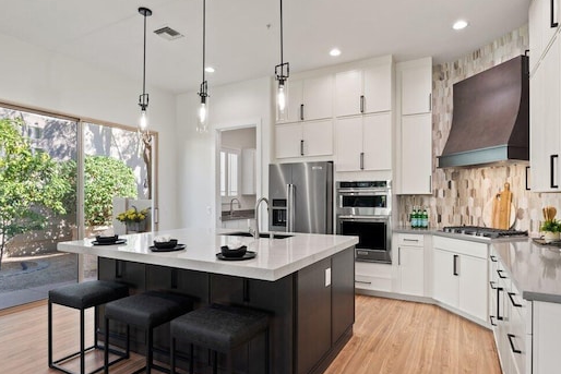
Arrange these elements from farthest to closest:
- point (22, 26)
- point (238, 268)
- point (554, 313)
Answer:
point (22, 26), point (238, 268), point (554, 313)

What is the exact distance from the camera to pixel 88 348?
114 inches

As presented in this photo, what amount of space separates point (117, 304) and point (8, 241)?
2.62 meters

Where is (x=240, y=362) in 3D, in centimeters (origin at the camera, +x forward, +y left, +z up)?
(219, 25, -114)

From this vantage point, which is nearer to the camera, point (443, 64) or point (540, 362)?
point (540, 362)

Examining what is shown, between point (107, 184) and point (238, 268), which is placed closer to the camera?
point (238, 268)

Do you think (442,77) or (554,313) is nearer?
(554,313)

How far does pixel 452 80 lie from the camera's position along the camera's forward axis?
164 inches

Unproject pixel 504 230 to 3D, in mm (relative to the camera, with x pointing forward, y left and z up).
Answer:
(3294, -2296, -448)

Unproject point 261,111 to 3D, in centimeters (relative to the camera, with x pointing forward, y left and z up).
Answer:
(494, 27, 110)

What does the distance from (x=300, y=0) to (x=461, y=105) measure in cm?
219

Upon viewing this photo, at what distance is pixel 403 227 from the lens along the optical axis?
4360mm

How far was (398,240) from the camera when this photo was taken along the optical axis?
395 cm

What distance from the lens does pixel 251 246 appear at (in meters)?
2.43

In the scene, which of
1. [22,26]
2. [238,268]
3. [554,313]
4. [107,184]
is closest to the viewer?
[554,313]

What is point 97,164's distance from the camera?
189 inches

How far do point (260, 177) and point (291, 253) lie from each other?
2.88 metres

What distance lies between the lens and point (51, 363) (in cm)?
258

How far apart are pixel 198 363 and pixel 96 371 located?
0.75 meters

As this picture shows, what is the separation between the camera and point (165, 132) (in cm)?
574

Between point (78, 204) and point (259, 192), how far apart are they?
234 centimetres

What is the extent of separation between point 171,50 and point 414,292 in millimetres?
4083

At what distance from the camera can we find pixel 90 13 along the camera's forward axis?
11.0 ft
